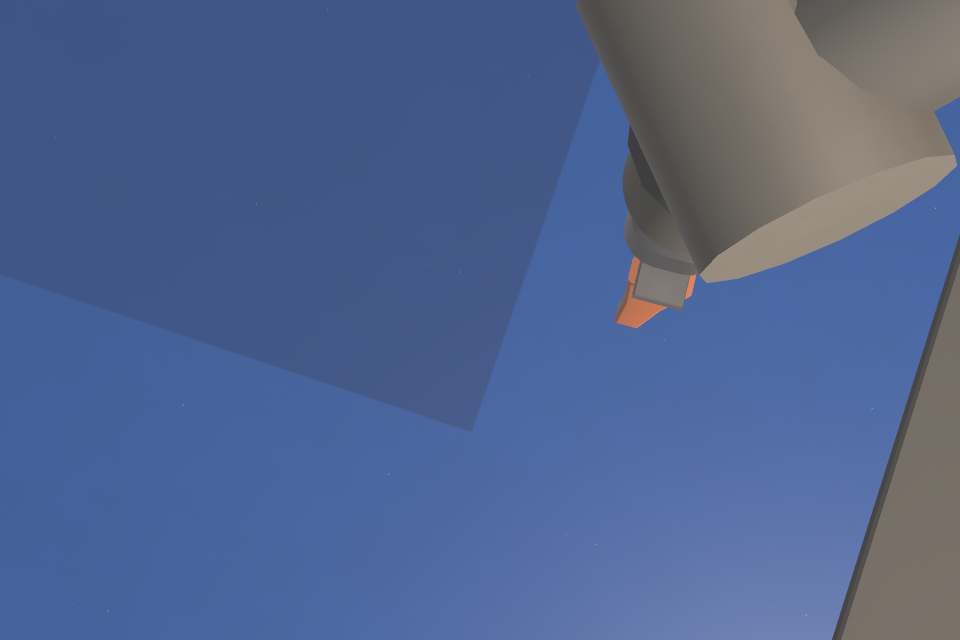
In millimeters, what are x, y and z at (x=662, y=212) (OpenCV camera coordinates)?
(73, -43, 1191)

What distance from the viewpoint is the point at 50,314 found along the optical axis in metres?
2.10

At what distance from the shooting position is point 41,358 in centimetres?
209.3

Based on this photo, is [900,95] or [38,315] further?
[38,315]

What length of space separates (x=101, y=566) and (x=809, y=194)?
1.11 m

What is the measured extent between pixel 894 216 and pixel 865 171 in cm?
108.7

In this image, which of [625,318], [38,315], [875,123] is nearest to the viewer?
[875,123]

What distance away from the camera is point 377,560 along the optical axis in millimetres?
2064

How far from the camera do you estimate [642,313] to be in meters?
1.31

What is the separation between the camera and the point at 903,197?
1.11 m

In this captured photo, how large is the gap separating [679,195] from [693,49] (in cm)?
5.5

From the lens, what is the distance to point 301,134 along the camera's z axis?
212.6 centimetres

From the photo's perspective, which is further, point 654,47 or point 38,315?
point 38,315

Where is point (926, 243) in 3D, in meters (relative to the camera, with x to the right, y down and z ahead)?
(0.317, -0.054, 2.110)

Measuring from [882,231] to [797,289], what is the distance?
0.244ft

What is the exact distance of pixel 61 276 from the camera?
2.10m

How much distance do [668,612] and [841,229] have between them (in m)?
0.97

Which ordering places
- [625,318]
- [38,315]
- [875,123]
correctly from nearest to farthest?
1. [875,123]
2. [625,318]
3. [38,315]

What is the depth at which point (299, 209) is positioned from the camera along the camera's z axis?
6.939 feet

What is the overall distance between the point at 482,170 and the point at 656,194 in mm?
973

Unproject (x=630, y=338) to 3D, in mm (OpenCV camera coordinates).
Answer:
(106, 13, 2096)

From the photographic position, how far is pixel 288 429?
2083mm
